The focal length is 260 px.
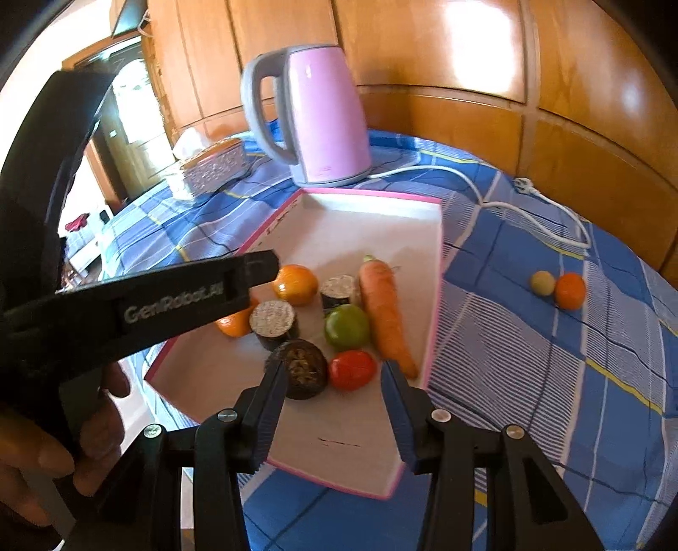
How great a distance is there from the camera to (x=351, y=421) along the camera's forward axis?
0.150 meters

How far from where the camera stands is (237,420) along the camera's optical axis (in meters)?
0.071

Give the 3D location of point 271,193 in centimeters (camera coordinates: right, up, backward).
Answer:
(-10.3, 17.1, -40.6)

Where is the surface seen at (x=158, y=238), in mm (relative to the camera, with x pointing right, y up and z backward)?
(-317, 104, -389)

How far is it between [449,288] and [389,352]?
9.8cm

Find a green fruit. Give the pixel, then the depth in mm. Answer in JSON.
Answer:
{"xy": [346, 326], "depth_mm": 170}

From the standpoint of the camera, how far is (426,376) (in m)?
0.137

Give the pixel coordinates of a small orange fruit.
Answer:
(571, 290)

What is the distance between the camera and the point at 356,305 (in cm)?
19.1

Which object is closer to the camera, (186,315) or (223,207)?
(186,315)

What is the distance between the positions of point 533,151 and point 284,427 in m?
0.523

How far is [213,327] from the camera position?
212 mm

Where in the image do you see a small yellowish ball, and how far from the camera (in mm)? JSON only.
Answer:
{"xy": [543, 282], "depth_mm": 194}

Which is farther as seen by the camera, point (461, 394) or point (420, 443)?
point (461, 394)

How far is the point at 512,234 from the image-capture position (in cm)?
24.8

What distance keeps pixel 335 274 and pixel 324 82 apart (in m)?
0.276

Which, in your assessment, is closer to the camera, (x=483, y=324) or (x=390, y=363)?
(x=390, y=363)

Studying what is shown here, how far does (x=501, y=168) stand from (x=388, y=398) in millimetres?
473

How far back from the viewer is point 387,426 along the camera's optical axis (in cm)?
14.4

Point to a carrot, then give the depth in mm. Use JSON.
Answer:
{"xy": [386, 314], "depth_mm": 177}

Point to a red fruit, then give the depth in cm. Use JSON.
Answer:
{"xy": [353, 369], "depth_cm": 15.4}

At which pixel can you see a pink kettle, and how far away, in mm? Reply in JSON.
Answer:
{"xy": [321, 115], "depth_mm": 303}

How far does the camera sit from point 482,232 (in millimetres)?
264
